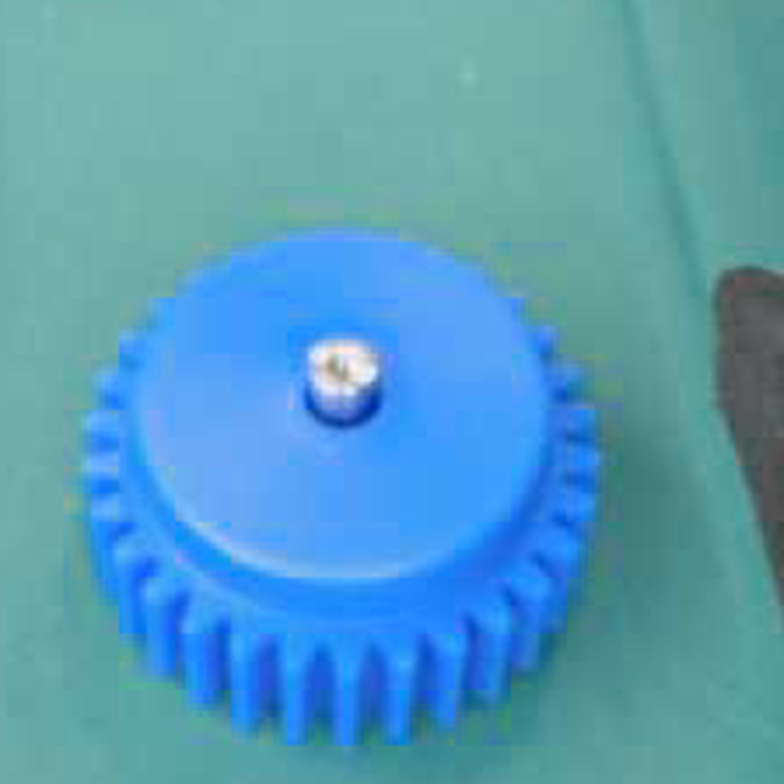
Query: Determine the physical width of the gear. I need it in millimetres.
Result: Approximately 88 millimetres.
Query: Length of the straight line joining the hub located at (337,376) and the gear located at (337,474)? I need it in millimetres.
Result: Approximately 16 millimetres.
